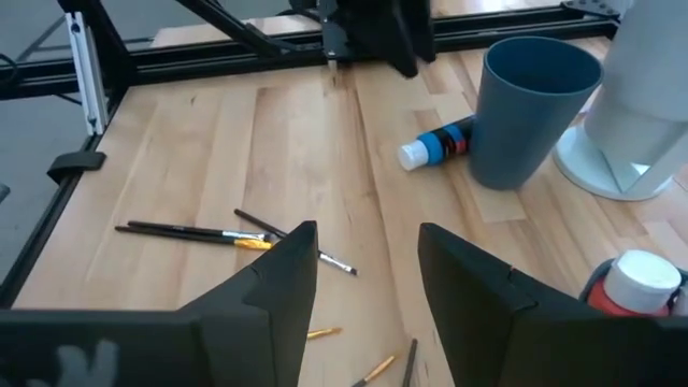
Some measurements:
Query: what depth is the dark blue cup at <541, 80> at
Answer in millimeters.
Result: 301 mm
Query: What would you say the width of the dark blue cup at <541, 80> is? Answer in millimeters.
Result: 76 mm
